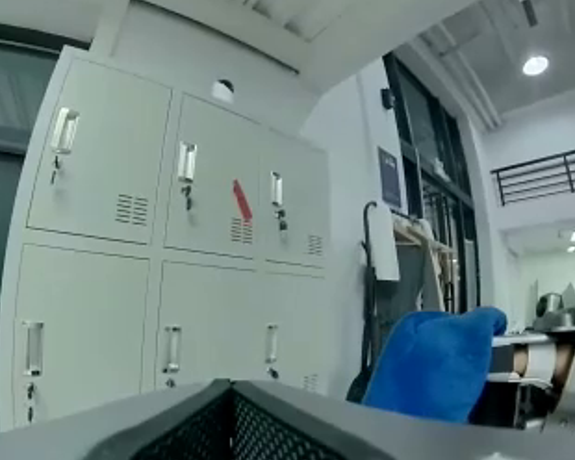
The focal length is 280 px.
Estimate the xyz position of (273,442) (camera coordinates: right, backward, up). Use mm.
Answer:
(-2, -76, -68)

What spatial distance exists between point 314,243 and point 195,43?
1237 millimetres

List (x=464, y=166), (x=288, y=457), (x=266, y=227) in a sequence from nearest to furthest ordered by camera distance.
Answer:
(x=288, y=457)
(x=266, y=227)
(x=464, y=166)

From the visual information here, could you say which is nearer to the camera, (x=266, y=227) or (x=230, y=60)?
(x=266, y=227)

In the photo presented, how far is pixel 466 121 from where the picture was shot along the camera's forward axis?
527.1cm

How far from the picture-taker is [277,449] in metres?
0.074

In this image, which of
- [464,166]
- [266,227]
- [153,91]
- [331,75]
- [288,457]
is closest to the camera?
[288,457]

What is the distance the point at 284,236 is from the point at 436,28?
4.803 meters

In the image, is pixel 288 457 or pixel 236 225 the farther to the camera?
pixel 236 225

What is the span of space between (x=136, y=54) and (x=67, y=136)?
89.4 centimetres

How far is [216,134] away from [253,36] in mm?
1173

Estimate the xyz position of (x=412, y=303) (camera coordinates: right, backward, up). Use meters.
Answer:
(0.697, -1.499, -0.391)

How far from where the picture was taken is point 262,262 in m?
0.759

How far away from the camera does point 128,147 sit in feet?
1.800

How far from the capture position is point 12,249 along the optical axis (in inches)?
14.00

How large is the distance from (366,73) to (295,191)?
84.42 inches

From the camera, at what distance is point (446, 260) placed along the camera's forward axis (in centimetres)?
344.0

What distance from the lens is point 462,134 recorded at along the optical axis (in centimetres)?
529.9

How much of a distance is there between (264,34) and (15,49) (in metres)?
1.445

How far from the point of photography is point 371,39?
4.777 feet

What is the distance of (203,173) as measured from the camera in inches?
26.49

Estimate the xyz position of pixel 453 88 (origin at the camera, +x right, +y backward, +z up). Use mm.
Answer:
(3154, -4775, 2620)

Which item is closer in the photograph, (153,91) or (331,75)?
(153,91)
